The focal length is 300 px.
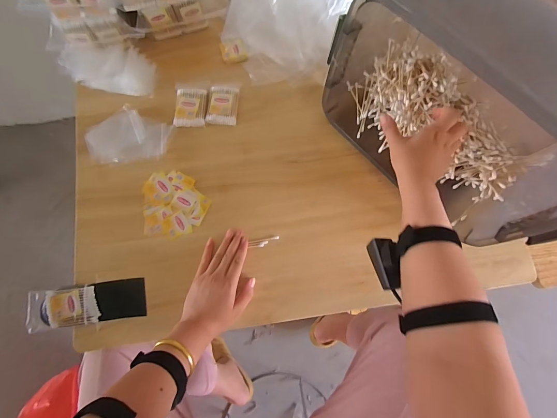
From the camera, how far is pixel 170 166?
1.809ft

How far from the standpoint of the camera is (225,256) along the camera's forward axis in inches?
19.30

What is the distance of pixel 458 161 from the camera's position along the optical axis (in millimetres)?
510

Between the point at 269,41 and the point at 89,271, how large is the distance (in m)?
0.526

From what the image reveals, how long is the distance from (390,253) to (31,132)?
1216mm

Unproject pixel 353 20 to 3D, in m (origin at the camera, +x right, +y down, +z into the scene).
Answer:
(0.098, -0.244, 0.385)

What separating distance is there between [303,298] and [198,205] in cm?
24.6

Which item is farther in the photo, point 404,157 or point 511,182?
point 511,182

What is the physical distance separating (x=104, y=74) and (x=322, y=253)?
1.667 feet

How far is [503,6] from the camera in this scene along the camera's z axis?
1.208ft

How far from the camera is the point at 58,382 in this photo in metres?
0.725

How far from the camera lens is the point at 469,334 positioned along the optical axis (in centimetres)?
26.6

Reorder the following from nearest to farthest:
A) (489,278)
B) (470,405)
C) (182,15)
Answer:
(470,405) → (489,278) → (182,15)

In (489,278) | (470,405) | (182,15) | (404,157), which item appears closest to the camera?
(470,405)

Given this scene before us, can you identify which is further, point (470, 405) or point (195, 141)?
point (195, 141)

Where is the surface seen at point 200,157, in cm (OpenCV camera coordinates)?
(-14.9, -9.8, 56.4)

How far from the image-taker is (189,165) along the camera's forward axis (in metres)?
0.554

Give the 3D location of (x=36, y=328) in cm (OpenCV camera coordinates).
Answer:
(-39.7, 19.7, 48.7)

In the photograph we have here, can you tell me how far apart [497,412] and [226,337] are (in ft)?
2.671

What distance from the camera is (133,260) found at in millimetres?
511

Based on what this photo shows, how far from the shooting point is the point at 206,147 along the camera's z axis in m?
0.569

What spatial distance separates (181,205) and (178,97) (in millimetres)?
210
